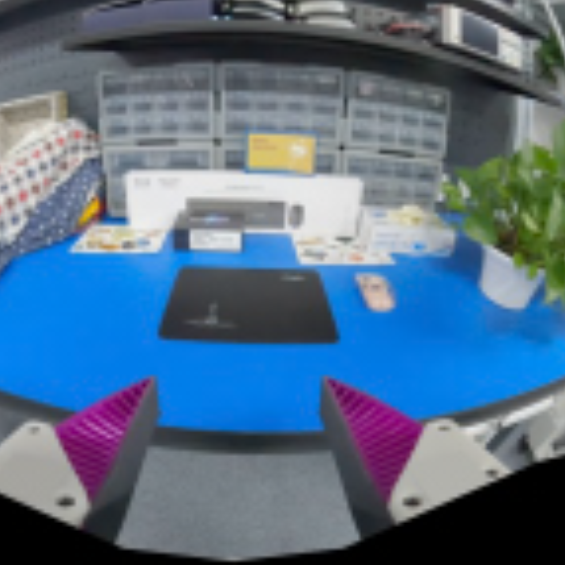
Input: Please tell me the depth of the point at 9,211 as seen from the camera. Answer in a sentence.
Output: It's about 564 millimetres away.
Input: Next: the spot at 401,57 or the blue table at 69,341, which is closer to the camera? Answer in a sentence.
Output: Pretty sure it's the blue table at 69,341.
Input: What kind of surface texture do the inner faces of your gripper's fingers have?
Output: The inner faces of the fingers are purple and ridged.
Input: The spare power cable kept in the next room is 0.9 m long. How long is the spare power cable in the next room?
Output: 0.9 m
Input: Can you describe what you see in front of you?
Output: I see a blue table with a black mouse pad, a pinkish mouse, some boxes and cards, a leafy potted plant on the right and patterned fabric on the left, with clear storage drawers behind and my two gripper fingers in front.
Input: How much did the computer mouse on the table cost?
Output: I can't tell what the mouse cost from a photo.
